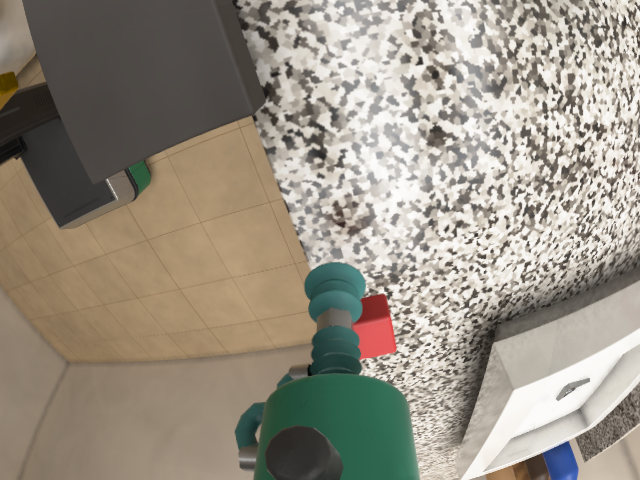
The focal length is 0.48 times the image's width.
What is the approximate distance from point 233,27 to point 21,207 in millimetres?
1978

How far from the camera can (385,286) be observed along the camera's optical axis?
22.2cm

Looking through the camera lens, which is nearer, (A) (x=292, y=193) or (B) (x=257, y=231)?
(A) (x=292, y=193)

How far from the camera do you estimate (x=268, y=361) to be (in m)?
1.669

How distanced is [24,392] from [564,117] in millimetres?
3179

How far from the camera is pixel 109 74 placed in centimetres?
9.2

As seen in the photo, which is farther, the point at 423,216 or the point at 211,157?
the point at 211,157

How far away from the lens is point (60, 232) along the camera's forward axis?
126.2cm

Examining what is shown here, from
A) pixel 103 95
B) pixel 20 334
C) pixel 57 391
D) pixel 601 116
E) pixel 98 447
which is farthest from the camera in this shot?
pixel 57 391

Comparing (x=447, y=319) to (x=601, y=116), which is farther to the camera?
(x=447, y=319)

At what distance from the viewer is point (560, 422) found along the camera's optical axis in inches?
15.65

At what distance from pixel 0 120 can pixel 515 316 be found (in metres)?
1.067

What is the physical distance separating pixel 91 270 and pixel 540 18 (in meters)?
1.947

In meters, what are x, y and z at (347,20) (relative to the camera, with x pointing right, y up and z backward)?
(0.014, 0.109, -0.125)

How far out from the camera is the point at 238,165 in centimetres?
111.4

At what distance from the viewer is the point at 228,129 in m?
1.034

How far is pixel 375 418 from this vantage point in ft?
0.187

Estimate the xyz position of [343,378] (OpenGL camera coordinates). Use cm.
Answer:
(0.5, -3.1, -6.5)

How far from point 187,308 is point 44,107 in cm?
123.7

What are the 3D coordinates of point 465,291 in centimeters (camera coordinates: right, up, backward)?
(11.8, -4.2, -22.8)

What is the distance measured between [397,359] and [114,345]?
2.287 m

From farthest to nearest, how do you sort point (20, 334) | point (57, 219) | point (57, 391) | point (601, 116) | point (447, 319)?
1. point (57, 391)
2. point (20, 334)
3. point (57, 219)
4. point (447, 319)
5. point (601, 116)

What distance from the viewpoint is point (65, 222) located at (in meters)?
0.944
